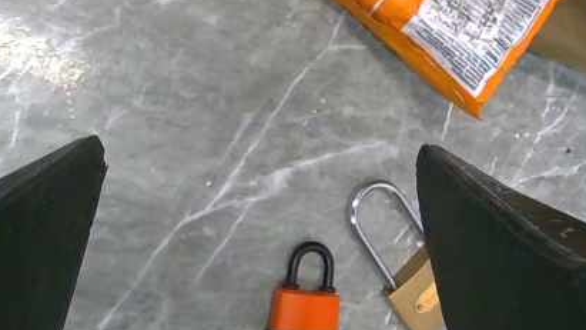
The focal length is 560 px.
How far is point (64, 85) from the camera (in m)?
0.315
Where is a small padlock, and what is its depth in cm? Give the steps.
Pixel: (302, 327)
Edges: (273, 303), (338, 303)
Span in pixels = 338 - 273 = 65 px
Real span ≈ 4.2 cm
Depth = focal length × real span / span in pixels = 560 × 4.2 / 65 = 36.2 cm
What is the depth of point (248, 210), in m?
0.352
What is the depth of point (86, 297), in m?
0.312
